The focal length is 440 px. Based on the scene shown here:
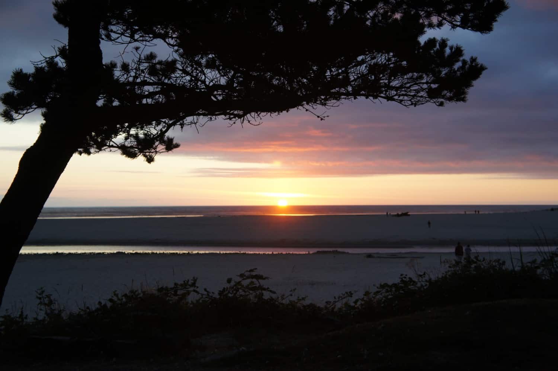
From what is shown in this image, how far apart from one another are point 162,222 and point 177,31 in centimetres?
5789

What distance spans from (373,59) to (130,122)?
3274 mm

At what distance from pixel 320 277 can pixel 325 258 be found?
6410mm

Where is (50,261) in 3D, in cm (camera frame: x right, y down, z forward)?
(-1144, 380, 2223)

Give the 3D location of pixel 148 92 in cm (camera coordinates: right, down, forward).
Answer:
(-165, -117, 563)

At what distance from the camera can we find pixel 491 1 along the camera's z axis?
552 centimetres

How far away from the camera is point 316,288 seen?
42.2 ft

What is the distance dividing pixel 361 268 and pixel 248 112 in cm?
1345

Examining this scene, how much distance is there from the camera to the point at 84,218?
75500 millimetres

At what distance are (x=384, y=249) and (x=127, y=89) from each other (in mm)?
26548

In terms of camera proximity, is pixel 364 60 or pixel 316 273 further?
pixel 316 273

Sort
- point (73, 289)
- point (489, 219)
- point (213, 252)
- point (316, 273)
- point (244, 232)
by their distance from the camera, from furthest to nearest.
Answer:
point (489, 219) > point (244, 232) > point (213, 252) > point (316, 273) > point (73, 289)

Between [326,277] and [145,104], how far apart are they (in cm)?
1125

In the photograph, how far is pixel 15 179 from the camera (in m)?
4.33

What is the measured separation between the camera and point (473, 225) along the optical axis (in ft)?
165

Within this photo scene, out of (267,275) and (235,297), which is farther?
(267,275)

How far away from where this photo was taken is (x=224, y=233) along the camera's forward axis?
1695 inches

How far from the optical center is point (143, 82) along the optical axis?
5.57 metres

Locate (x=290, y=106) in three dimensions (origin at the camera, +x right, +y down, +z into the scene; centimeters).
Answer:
(14, -99, 556)

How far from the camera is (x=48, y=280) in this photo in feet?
51.9

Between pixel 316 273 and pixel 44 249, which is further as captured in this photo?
pixel 44 249

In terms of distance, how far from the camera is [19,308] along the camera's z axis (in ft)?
35.1

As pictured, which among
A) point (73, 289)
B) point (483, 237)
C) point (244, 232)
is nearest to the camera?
point (73, 289)
